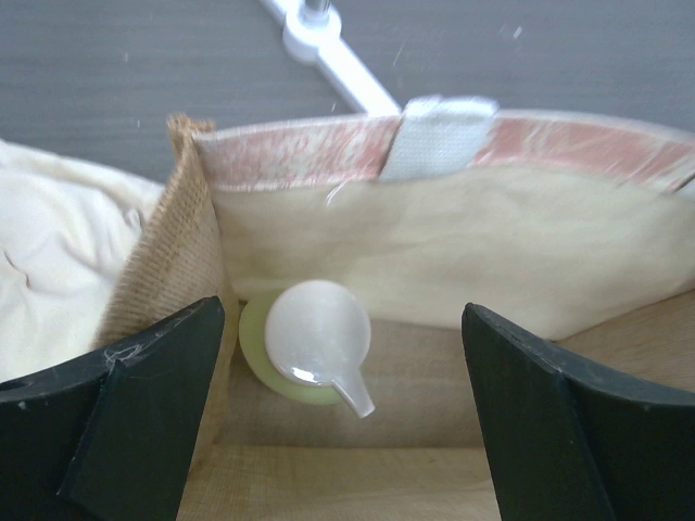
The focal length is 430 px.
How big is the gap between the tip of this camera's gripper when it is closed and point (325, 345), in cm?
3.9

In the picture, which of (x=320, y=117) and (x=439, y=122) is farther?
(x=320, y=117)

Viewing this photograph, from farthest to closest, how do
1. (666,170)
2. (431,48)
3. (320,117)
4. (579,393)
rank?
(431,48)
(320,117)
(666,170)
(579,393)

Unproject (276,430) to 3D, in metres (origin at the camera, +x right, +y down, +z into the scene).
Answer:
(-0.057, 0.133, 0.337)

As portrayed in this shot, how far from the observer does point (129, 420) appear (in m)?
0.09

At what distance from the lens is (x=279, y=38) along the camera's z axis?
1.441 ft

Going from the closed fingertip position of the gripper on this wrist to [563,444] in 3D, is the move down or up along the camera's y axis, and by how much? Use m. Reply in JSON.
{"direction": "down", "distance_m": 0.019}

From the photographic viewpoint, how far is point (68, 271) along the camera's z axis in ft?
0.98

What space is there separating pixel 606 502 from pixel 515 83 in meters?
0.50

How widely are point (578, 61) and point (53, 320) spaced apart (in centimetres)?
60.2

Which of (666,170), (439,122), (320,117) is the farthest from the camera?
(320,117)

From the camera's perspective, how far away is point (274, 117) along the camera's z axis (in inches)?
16.32

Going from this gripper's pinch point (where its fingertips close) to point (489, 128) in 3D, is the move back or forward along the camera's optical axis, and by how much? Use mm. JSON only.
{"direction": "forward", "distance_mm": 27}

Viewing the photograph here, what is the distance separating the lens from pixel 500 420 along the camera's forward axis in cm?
11.5

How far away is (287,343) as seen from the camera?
0.588 ft

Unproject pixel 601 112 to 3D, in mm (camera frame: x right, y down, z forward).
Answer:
(300, -178, 498)

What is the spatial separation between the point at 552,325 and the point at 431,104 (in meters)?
0.27

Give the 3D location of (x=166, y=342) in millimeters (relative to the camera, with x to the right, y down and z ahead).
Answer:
(-44, 20, 104)

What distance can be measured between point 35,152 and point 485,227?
333 mm

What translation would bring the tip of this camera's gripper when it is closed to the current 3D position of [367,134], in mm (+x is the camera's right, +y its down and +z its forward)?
(10, -65, 11)

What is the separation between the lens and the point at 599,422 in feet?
0.23

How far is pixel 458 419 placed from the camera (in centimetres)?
36.8

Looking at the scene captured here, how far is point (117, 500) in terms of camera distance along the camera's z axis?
84 millimetres

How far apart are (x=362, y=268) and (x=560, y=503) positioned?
21.6 cm

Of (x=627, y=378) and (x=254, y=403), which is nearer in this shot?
(x=627, y=378)

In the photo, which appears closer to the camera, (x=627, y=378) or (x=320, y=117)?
(x=627, y=378)

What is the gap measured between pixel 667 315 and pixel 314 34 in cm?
38.3
